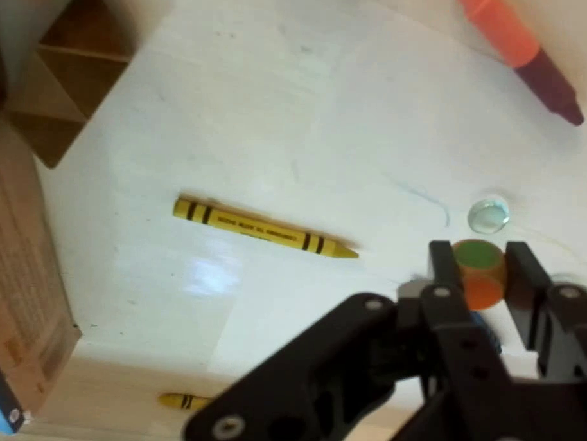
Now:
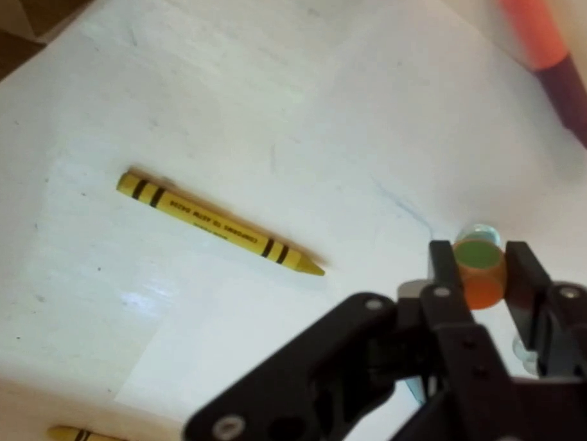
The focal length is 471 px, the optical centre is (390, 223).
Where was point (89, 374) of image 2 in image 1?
[182, 354]
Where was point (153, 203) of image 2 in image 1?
[205, 221]
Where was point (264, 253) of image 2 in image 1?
[303, 247]
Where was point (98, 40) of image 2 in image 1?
[133, 101]
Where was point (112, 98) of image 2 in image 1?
[154, 144]
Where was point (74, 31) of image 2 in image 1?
[112, 98]
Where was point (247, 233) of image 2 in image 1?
[286, 233]
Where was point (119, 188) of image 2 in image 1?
[174, 213]
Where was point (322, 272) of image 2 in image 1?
[356, 255]
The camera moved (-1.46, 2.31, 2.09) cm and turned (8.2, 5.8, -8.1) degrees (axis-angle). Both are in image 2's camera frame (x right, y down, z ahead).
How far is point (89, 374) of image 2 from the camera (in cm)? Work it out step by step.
Match in image 1: (182, 354)
Lens distortion: small
Corrected for the turn = (182, 354) rotated by (-8.2, -5.8, 8.1) degrees = (86, 401)
Parallax in y = 401 − 374 = 27 px
Pixels from centre = 401 − 223 = 178 px
Depth = (focal length × move down − pixels from centre × move ahead) / parallax = (471 × 2.31 − 178 × 2.09) / 27 = (1088.01 − 372.02) / 27 = 715.99 / 27 = 26.5 cm
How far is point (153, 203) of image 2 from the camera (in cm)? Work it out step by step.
Match in image 1: (205, 221)
Lens distortion: small
Corrected for the turn = (205, 221) rotated by (-8.2, -5.8, 8.1) degrees = (144, 259)
Parallax in y = 259 − 203 = 56 px
Pixels from centre = 259 − 223 = 36 px
Depth = (focal length × move down − pixels from centre × move ahead) / parallax = (471 × 2.31 − 36 × 2.09) / 56 = (1088.01 − 75.24) / 56 = 1012.77 / 56 = 18.1 cm
